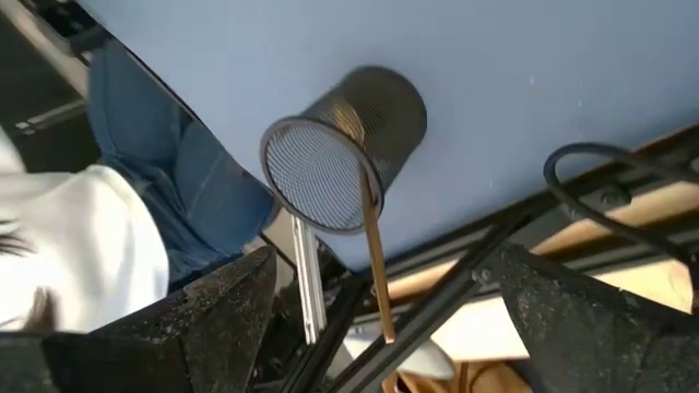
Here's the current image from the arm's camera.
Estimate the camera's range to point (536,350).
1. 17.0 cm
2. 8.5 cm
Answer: 2. 8.5 cm
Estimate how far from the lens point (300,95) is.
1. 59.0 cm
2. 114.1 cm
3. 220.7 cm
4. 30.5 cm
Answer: 4. 30.5 cm
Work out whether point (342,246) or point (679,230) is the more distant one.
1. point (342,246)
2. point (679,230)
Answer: 1. point (342,246)
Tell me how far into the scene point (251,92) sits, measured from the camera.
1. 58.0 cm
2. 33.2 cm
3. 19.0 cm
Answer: 2. 33.2 cm
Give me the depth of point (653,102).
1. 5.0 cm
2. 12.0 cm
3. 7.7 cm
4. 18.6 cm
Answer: 4. 18.6 cm
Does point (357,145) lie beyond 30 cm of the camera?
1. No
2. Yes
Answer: 1. No
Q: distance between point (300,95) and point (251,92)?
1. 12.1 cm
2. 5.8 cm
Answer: 2. 5.8 cm
